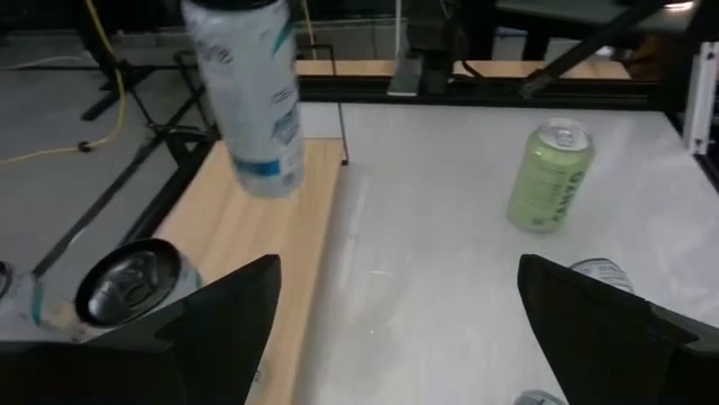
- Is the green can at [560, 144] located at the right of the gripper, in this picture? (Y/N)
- Y.
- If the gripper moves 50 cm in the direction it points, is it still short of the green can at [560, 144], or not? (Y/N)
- N.
